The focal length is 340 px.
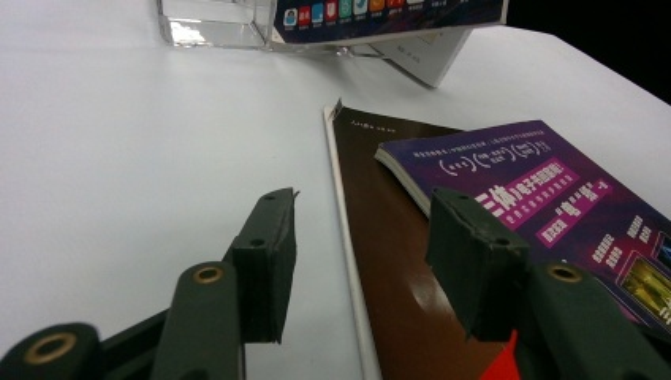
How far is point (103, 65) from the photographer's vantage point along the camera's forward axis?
21.5 cm

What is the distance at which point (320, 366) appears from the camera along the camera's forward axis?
4.91 inches

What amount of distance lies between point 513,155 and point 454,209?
0.620 feet

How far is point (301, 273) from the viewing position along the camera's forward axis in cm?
14.9

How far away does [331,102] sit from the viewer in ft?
0.842

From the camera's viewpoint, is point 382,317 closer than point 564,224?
Yes

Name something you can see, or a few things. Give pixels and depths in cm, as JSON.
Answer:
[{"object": "purple magazine", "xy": [538, 190], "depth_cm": 22.4}]

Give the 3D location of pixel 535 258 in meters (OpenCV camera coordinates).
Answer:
(0.105, 0.036, 0.179)

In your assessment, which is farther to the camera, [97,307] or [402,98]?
[402,98]

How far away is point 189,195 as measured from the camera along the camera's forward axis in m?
0.163

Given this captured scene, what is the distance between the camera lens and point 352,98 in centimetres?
26.7

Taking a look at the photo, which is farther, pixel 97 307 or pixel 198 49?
pixel 198 49

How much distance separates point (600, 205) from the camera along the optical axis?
0.760ft

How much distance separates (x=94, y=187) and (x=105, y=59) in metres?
0.115

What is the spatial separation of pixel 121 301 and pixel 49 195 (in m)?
0.061

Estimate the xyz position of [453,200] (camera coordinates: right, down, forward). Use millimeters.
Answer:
(32, 3, 92)

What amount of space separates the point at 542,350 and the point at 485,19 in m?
0.234

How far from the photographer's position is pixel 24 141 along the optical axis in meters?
0.159
